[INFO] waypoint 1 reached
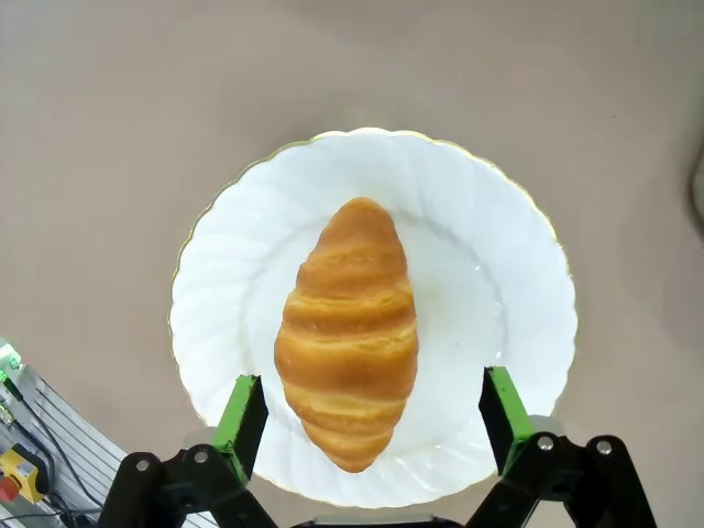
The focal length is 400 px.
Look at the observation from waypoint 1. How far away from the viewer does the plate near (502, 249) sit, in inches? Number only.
7.3

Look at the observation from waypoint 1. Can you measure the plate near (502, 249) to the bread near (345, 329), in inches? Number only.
3.4

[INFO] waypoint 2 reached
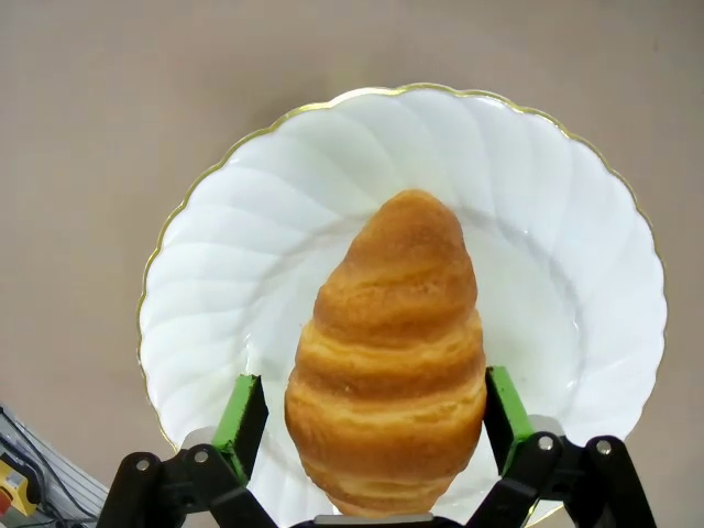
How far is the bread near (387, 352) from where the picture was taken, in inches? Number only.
4.3

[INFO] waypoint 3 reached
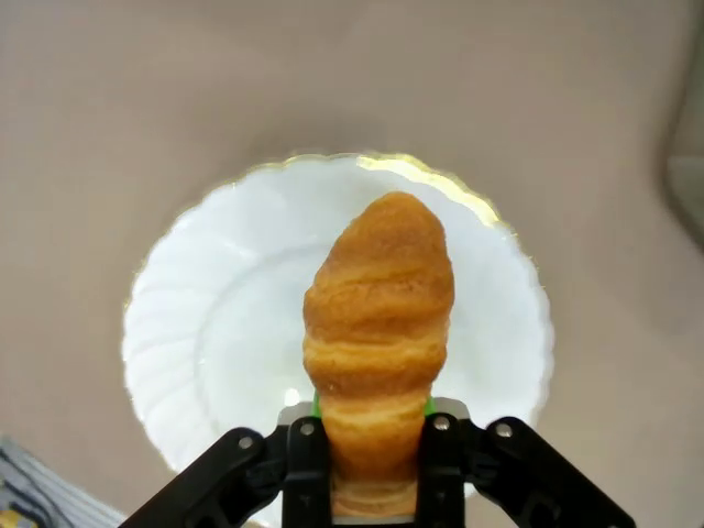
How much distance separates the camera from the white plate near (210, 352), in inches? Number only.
7.4

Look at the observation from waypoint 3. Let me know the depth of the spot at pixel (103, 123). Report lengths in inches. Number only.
6.4

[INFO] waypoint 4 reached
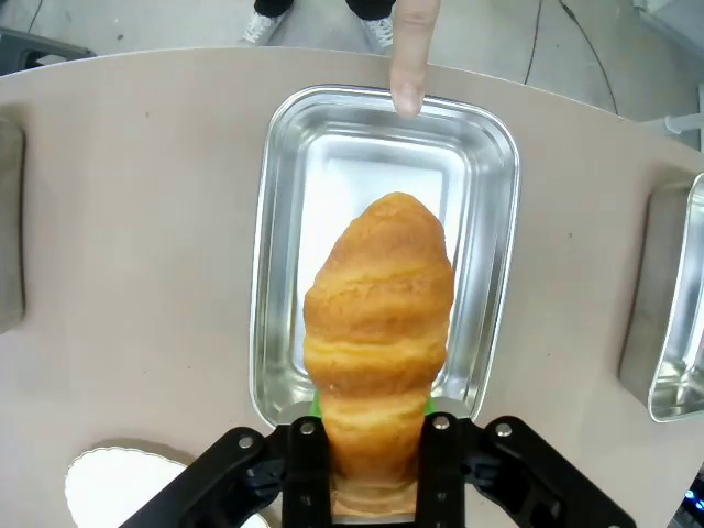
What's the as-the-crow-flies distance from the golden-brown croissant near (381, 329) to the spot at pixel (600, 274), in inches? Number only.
9.1

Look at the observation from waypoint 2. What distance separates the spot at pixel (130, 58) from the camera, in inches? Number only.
4.7

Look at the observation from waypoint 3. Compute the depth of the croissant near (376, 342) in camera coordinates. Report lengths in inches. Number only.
4.0

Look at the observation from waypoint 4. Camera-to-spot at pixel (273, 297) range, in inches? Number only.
8.6

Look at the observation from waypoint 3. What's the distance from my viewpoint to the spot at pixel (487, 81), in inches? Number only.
6.4

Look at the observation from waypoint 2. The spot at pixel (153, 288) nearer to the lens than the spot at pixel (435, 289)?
no

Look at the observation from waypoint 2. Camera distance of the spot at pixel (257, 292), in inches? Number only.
5.4

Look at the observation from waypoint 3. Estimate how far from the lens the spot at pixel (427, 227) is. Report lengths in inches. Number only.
4.2

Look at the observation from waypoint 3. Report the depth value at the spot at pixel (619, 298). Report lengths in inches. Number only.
7.7

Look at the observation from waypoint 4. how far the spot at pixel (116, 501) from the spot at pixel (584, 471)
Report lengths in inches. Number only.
16.7

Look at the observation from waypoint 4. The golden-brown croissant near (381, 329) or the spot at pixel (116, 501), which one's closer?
golden-brown croissant near (381, 329)

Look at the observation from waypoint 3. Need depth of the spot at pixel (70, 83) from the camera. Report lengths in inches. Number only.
6.1

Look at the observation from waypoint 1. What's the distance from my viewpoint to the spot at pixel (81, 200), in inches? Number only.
8.1

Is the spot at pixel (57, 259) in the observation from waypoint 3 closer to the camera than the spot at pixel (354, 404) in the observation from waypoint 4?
no

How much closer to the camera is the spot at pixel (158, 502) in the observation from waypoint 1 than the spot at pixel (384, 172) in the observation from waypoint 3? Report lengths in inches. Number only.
3.1

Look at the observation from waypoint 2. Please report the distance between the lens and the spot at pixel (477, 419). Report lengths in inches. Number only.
4.5

